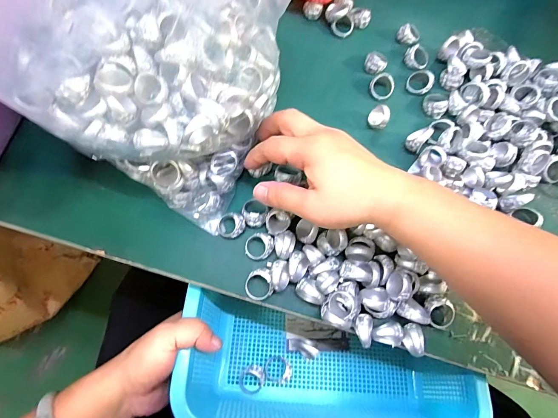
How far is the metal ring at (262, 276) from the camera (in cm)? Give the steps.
Endpoints: (259, 268), (259, 301)
Real span: about 2.8 cm
Apparent span = 301 - 268 = 33 px
Focal length: about 330 px
Distance = focal length * real span / apparent span = 330 * 2.8 / 33 = 28.0 cm
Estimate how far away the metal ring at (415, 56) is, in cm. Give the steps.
Endpoints: (416, 43), (416, 70)
Real span: about 2.9 cm
Apparent span = 70 - 43 = 27 px
Distance = focal length * real span / apparent span = 330 * 2.9 / 27 = 35.4 cm
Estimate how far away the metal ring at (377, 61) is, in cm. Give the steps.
Endpoints: (363, 62), (387, 62)
Real span: about 2.6 cm
Apparent span = 387 - 363 = 24 px
Distance = focal length * real span / apparent span = 330 * 2.6 / 24 = 35.8 cm
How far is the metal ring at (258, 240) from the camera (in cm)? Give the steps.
Endpoints: (244, 247), (273, 247)
Real span: about 2.6 cm
Apparent span = 273 - 244 = 29 px
Distance = focal length * real span / apparent span = 330 * 2.6 / 29 = 29.6 cm
